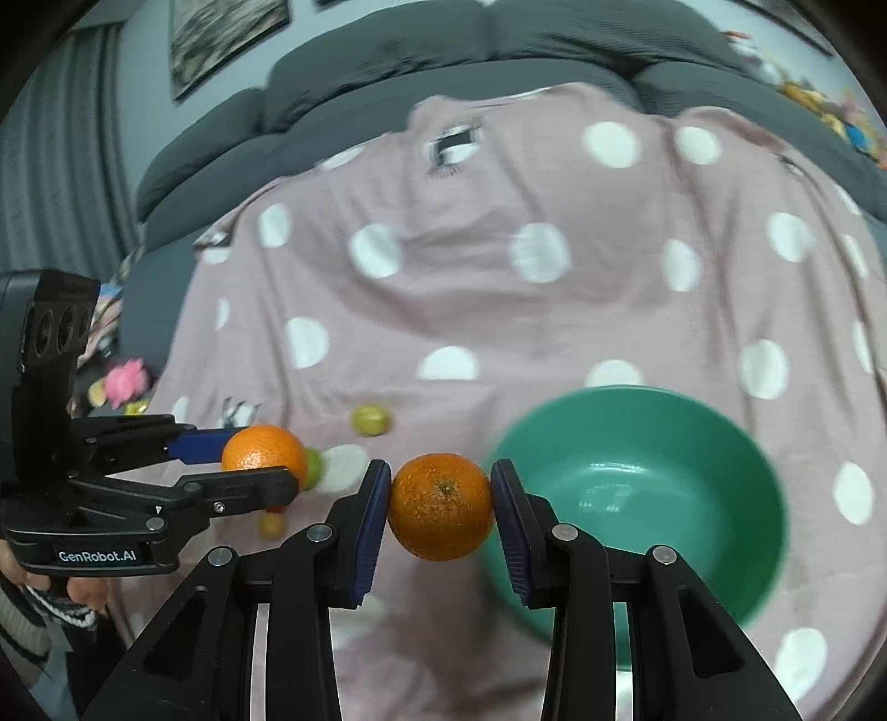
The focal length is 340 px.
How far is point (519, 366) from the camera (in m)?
0.413
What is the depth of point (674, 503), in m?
0.218
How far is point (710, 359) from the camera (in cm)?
31.9
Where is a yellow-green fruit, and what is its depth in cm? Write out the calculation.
Pixel: (371, 419)
Opposite edges: (351, 420), (391, 420)
Span in the image = 391 − 351 = 40 px
Real span ≈ 4.6 cm
Depth = focal length × real span ÷ span in the image = 340 × 4.6 ÷ 40 = 39.1 cm
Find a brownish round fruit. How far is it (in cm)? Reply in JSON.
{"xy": [442, 499], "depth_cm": 10.9}
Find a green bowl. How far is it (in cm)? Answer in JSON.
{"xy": [638, 466], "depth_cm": 24.9}
